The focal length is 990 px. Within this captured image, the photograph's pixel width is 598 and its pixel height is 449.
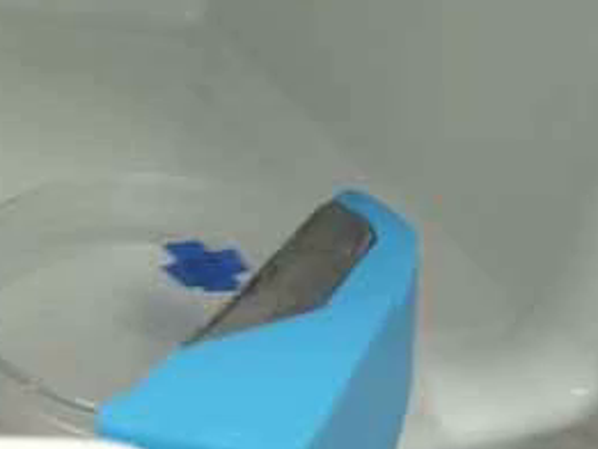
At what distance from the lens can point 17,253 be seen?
233mm

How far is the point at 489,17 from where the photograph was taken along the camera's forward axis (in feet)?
0.866

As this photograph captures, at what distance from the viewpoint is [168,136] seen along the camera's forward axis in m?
0.341

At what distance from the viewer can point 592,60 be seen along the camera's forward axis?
229mm

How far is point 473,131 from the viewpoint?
272mm

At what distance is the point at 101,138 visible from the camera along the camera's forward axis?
33.0 cm

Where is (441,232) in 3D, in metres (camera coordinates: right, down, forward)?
(0.041, 0.002, 0.284)

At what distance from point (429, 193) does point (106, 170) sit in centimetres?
9.8

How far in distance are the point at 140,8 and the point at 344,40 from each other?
5.09 inches

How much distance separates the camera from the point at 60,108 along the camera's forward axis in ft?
1.125

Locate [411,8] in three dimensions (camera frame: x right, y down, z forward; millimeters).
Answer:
(34, -66, 298)

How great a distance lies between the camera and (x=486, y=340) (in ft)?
0.818

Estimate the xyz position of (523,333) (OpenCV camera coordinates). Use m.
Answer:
(0.056, 0.027, 0.249)

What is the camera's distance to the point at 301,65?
36.0 centimetres
